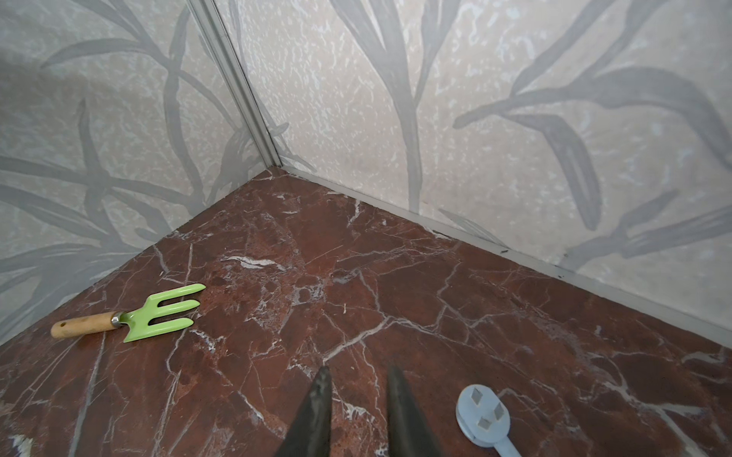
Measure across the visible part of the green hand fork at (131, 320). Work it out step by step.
Physical span ≈ 18.3 cm
Edge pixels: (62, 338), (199, 303)
Apparent span = sqrt((199 - 62)^2 + (338 - 303)^2) = 141 px
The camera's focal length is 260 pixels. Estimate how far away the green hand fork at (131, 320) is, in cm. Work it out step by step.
Distance = focal length * physical span / apparent span = 260 * 18.3 / 141 = 33.7 cm
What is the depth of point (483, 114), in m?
0.27
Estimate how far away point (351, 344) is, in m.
0.27
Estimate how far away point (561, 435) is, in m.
0.19
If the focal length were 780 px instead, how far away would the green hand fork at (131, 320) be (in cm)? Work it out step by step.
Distance = focal length * physical span / apparent span = 780 * 18.3 / 141 = 101.2 cm
